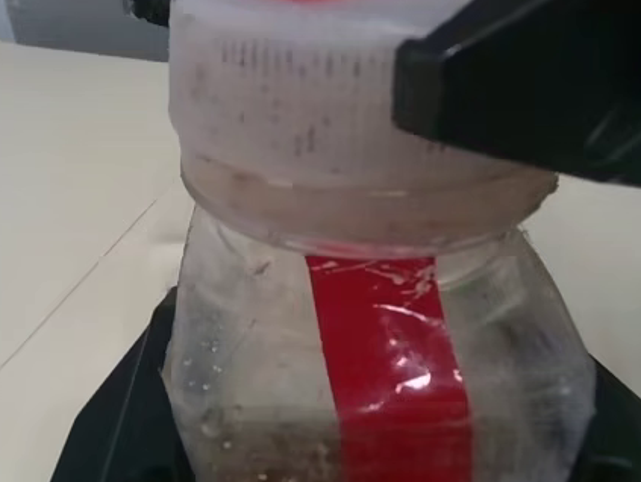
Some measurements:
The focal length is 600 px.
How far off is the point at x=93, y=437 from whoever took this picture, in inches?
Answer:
2.4 in or so.
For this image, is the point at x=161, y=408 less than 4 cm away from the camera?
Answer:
No
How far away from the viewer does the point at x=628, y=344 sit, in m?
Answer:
0.318 m, roughly.
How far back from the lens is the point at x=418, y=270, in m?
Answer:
0.059 m or so.
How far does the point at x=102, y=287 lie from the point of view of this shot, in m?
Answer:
0.339 m or so.
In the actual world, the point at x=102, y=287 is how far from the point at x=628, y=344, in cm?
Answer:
Roughly 28.9 cm in a straight line.
